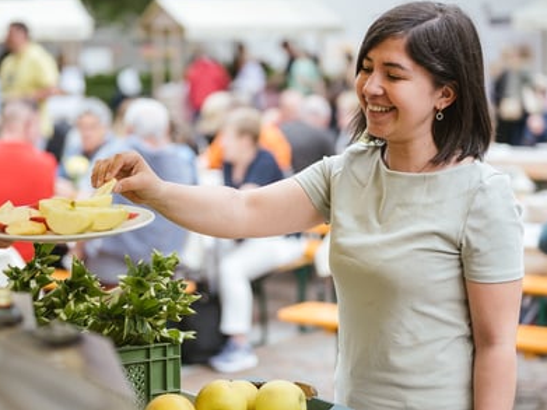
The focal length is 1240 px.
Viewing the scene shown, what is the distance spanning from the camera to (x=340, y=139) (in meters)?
14.2

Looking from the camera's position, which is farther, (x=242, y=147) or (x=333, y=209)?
(x=242, y=147)

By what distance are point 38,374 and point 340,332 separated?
5.68 feet

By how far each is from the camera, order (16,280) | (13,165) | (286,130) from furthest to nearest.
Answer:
(286,130), (13,165), (16,280)

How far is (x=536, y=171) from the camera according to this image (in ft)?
41.5

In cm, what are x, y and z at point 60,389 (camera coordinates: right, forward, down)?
(-27, 155, 23)

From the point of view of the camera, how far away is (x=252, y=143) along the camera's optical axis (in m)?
9.08

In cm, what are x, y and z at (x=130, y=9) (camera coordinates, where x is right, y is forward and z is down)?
(-325, 2817, -446)

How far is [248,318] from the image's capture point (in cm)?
863

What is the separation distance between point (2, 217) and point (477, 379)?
1.22 meters

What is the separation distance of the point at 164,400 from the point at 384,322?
678 mm

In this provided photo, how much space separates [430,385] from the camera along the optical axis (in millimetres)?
3075

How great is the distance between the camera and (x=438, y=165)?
10.2 ft

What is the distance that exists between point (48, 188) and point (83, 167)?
2.20 metres

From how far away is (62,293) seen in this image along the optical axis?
295 centimetres

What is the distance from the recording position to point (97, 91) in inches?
1183

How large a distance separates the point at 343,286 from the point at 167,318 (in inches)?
19.4

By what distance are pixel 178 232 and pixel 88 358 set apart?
6.29m

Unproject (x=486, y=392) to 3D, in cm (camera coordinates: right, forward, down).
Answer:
(52, 304, 46)

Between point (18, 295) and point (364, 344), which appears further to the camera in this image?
point (364, 344)

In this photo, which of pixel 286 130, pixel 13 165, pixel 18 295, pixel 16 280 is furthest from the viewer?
pixel 286 130

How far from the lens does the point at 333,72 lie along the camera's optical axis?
23573mm

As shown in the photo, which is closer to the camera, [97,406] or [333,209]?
[97,406]
